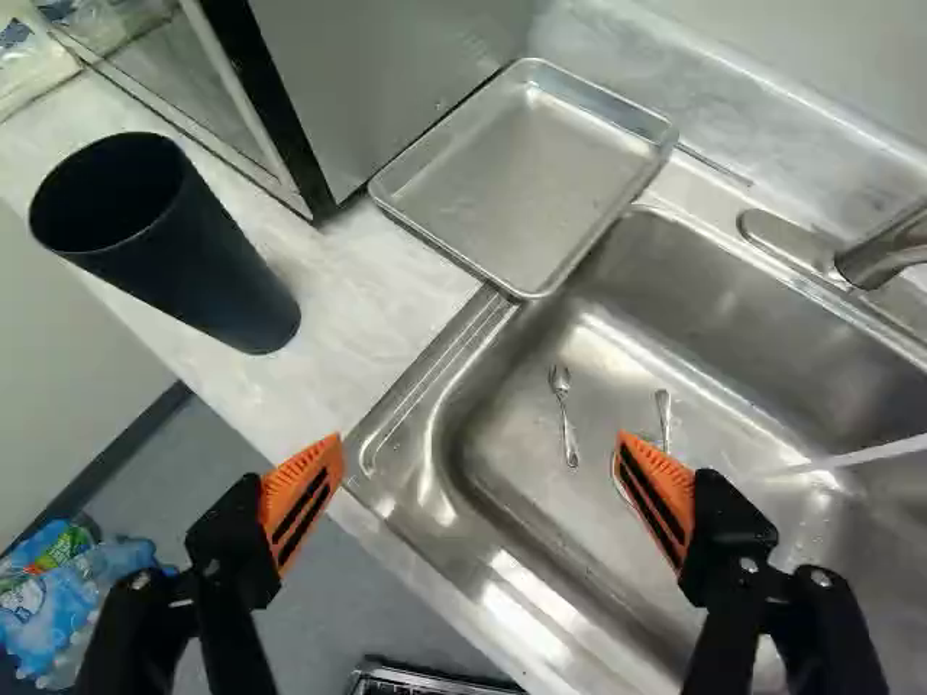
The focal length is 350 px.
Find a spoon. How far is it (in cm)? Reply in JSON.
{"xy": [558, 375], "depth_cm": 54.7}
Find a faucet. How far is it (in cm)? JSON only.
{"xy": [855, 261], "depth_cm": 35.5}
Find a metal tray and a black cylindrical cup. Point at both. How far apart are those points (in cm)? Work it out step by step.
Metal tray: pixel (519, 180), depth ≈ 41.7 cm
Black cylindrical cup: pixel (126, 209), depth ≈ 22.3 cm
Difference across the image ≈ 30.7 cm
Depth difference = 41.7 − 22.3 = 19.4 cm
Straight-line distance = √(difference across the image² + depth difference²) = √(30.7² + 19.4²) = 36.3 cm
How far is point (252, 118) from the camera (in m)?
0.251
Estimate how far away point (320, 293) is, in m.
0.359
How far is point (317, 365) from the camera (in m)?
0.334
